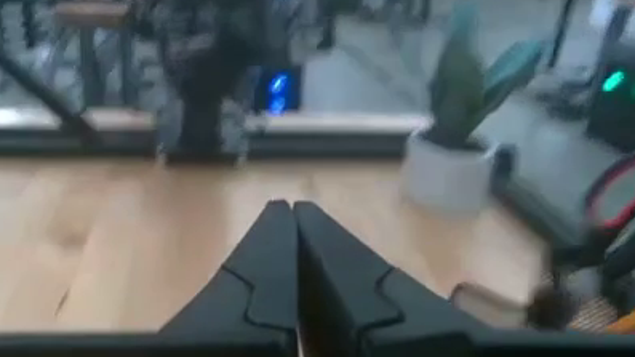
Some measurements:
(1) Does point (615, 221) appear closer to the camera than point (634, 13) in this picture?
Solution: Yes
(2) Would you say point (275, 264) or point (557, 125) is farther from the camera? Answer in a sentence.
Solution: That's point (557, 125).
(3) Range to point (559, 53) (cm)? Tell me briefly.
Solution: Maybe 407 centimeters.
